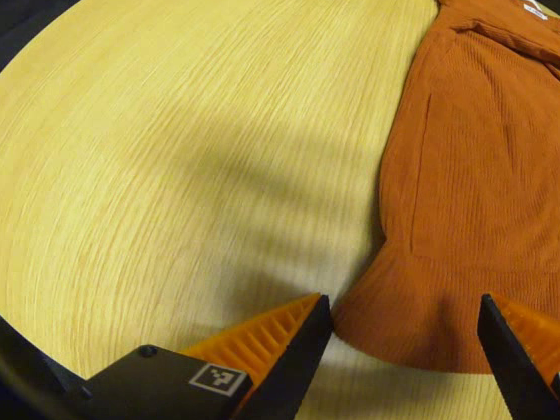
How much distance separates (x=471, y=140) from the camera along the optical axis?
0.581 ft

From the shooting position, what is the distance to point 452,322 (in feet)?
0.45

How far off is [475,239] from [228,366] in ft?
0.47

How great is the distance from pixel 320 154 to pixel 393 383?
0.14m

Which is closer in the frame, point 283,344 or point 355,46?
point 283,344

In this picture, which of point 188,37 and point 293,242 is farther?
point 188,37

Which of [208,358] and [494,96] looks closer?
[208,358]

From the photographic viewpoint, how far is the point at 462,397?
12.3cm

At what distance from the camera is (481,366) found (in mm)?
128

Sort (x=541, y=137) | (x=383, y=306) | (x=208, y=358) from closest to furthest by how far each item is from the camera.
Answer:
(x=208, y=358), (x=383, y=306), (x=541, y=137)

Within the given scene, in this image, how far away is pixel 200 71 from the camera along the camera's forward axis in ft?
0.61

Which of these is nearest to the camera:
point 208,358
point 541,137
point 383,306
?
point 208,358

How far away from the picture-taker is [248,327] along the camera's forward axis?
12.1 centimetres

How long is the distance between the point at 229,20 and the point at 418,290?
0.801 ft

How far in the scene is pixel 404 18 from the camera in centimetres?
23.3

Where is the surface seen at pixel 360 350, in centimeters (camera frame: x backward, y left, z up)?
(-13.4, -3.1, -7.5)

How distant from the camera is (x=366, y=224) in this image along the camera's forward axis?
15.8cm

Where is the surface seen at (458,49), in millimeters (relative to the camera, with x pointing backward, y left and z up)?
(-213, -144, 161)

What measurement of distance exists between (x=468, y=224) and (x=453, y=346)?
3.11 inches

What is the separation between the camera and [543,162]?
173 mm

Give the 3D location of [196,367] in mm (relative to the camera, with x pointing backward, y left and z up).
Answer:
(-87, 31, -54)

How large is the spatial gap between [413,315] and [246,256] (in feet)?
0.28

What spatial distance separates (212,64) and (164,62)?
0.04 meters
